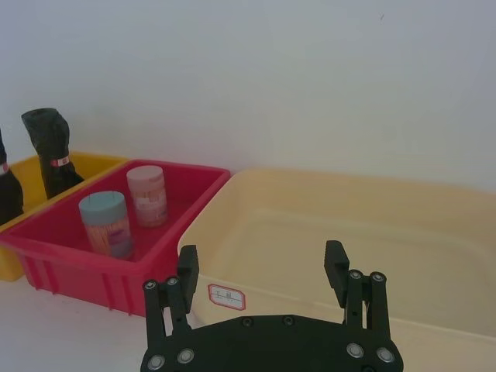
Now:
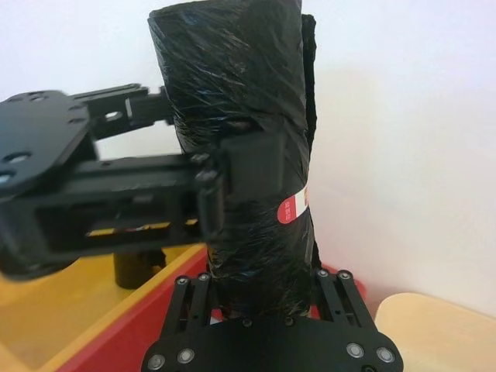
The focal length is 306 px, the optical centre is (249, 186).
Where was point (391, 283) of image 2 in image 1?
[249, 166]
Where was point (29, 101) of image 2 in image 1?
out of view
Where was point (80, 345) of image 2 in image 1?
[23, 218]
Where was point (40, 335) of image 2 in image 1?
out of view
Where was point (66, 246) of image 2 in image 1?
on the gripper
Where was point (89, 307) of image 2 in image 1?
hidden
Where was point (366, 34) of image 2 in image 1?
out of view
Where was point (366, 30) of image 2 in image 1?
out of view
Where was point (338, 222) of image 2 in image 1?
[206, 131]
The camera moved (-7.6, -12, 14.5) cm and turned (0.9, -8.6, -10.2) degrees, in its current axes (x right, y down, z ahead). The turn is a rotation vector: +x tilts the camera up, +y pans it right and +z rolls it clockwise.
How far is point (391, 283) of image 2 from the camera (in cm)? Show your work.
In image 1: (249, 166)
Lens distortion: small
With the camera's turn undone = (249, 166) rotated by (-0.9, 8.6, 10.2) degrees = (298, 175)
Shift in y = 175 - 283 = -108 px
Pixels from centre = 175 - 186 = -11 px
Depth = (focal length * move down - pixels from centre * move ahead) / shift = (306 * (-12) - (-11) * 14.5) / (-108) = (-3672 - (-159.5)) / (-108) = -3512.5 / (-108) = 32.5 cm
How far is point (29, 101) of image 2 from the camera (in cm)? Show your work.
In image 1: out of view, so can't triangulate
Depth by eye ~ 11.1 cm
